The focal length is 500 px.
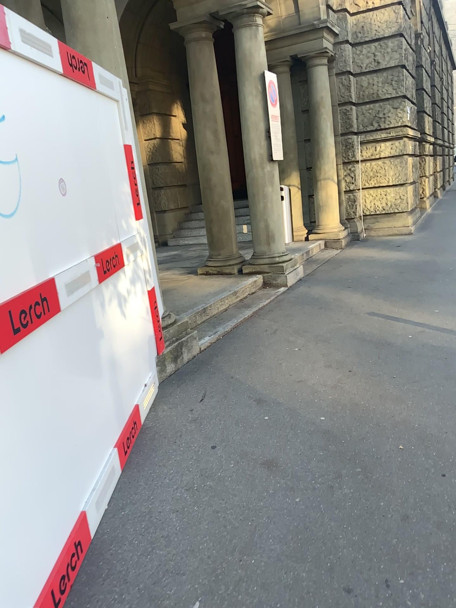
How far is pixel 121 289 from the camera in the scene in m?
3.03

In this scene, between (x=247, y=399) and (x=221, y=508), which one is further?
(x=247, y=399)

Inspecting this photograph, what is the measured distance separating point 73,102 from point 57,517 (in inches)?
74.2

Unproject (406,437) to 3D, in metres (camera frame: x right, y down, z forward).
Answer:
(0.95, 0.74, 2.68)

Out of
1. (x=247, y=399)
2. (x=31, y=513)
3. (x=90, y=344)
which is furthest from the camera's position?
(x=247, y=399)

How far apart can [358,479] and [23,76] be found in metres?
2.25

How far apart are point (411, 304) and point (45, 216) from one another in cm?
383

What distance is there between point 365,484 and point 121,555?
3.68ft

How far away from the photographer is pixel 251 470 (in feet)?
8.33

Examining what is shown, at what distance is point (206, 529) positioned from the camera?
2146mm

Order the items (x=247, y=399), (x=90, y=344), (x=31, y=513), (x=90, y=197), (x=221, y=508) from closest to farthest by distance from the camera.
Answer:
(x=31, y=513) < (x=221, y=508) < (x=90, y=344) < (x=90, y=197) < (x=247, y=399)

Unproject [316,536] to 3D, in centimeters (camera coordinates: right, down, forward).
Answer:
(36, 97, 204)

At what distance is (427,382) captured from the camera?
328 cm

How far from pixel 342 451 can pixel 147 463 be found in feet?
3.38

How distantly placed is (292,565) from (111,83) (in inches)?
113

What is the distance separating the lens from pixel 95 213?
2.67m

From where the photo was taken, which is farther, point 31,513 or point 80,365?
point 80,365

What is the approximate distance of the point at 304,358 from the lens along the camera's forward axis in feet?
12.8

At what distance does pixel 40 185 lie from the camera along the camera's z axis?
2020 millimetres

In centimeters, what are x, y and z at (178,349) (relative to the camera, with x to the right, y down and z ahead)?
(-40, 42, 412)

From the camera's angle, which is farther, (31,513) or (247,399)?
(247,399)

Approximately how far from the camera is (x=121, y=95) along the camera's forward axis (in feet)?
11.3

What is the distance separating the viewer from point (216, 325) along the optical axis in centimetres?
484
